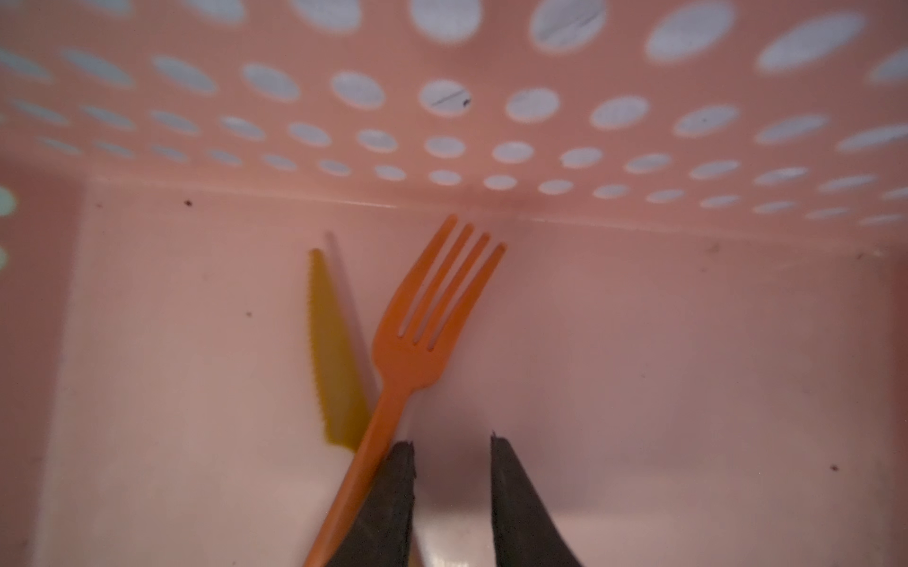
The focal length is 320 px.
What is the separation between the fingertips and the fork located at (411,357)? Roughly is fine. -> The fingertips are 0.03 meters from the fork located at (411,357).
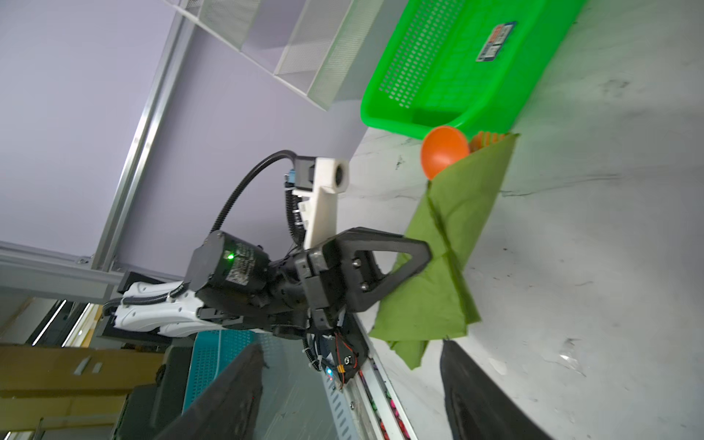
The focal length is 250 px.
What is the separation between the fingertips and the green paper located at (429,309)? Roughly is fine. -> The fingertips are 0.13 meters from the green paper located at (429,309).
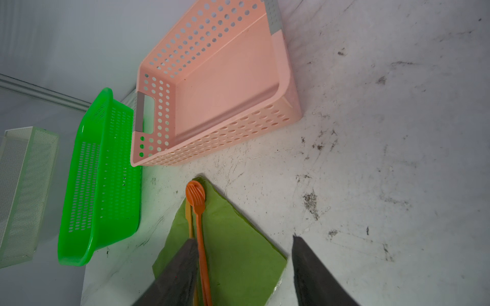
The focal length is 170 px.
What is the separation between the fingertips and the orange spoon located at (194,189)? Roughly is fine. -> The fingertips are 0.21 meters from the orange spoon located at (194,189).
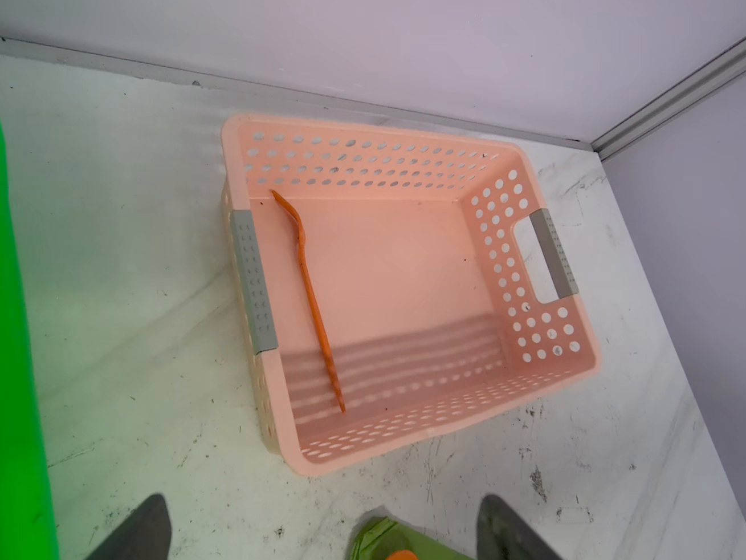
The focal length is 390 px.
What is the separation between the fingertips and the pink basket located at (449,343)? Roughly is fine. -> The fingertips are 0.30 meters from the pink basket located at (449,343).
